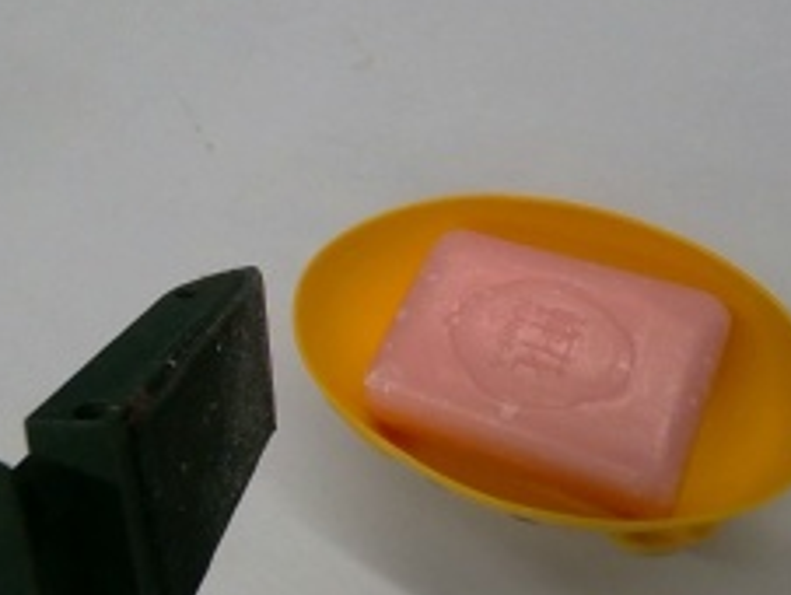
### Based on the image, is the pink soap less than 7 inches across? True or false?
true

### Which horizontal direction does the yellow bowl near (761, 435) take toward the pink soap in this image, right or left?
left

